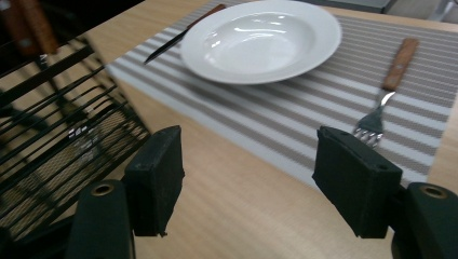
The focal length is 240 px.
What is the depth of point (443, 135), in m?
0.21
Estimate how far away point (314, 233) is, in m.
0.17
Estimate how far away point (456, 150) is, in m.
0.20
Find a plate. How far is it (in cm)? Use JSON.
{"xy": [259, 40], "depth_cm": 35.2}
